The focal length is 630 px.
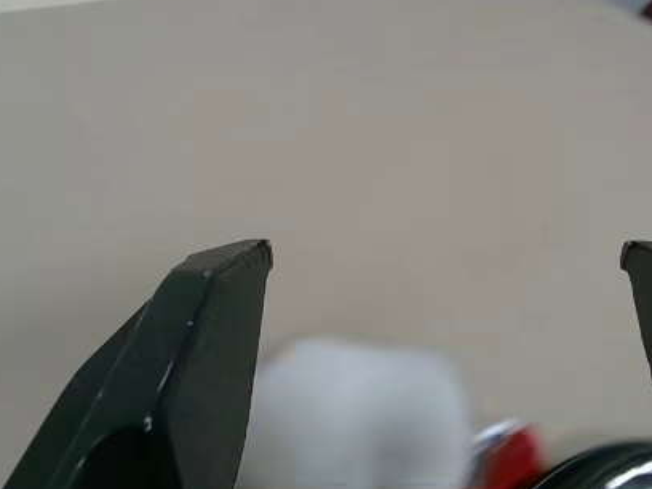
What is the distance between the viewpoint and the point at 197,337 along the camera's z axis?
70mm

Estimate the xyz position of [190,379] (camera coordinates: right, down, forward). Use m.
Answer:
(-0.014, 0.014, 0.068)

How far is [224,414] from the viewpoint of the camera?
0.078 metres

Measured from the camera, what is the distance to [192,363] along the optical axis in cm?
6.9

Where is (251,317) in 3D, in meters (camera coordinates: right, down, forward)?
(-0.011, 0.011, 0.095)

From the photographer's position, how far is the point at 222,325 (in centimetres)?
7.9

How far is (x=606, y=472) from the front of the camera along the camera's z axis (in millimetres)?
179

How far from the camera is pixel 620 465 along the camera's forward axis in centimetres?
18.0

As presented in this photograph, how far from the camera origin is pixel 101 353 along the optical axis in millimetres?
69

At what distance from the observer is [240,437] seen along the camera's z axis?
0.086 meters

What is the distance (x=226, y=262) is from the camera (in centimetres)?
8.6

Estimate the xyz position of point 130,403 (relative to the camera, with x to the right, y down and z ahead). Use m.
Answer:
(-0.019, 0.015, 0.064)
